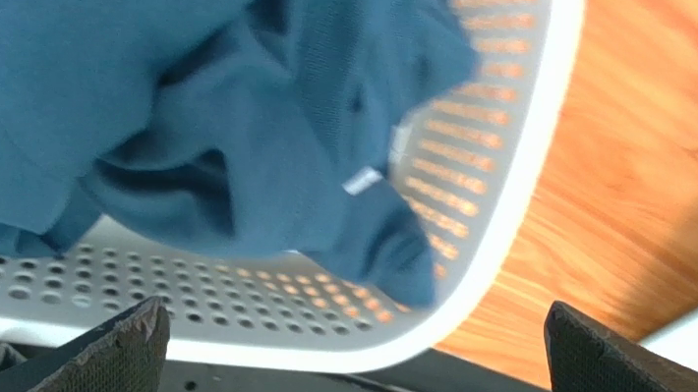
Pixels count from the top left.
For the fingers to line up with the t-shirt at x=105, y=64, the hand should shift 8 centimetres to the left.
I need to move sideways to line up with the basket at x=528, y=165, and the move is 8 centimetres to the right.
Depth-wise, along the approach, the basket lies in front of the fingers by 14 centimetres.
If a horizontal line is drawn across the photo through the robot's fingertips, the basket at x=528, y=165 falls above it.
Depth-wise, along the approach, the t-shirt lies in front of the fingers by 9 centimetres.
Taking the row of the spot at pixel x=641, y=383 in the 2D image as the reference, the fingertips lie above it.
